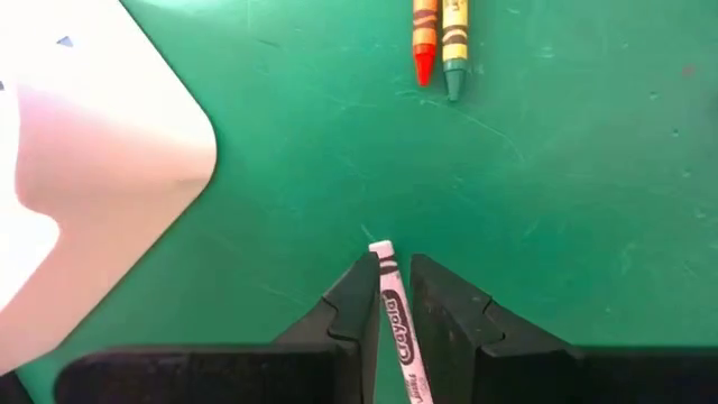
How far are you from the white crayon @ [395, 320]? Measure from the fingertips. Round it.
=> The gap from the gripper tips to the white crayon @ [395, 320] is around 4 cm.
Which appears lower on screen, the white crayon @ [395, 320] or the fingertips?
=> In the camera image, the white crayon @ [395, 320] appears lower than the fingertips.
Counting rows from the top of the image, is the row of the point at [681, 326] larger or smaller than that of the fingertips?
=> The row number is larger for the point at [681, 326].
